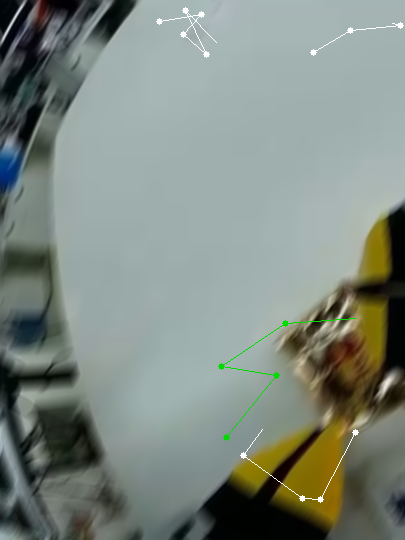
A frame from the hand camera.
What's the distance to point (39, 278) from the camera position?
123.8 in, roughly.
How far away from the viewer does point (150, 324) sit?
The depth is 9.5 in.
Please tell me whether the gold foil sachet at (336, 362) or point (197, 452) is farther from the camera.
Point (197, 452), I'd say.
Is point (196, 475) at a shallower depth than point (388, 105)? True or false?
False
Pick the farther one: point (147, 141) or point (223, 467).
Point (147, 141), I'd say.
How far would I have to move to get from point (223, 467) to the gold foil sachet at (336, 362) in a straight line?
Around 4.6 in, point to point.
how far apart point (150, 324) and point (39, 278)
Approximately 138.5 in.
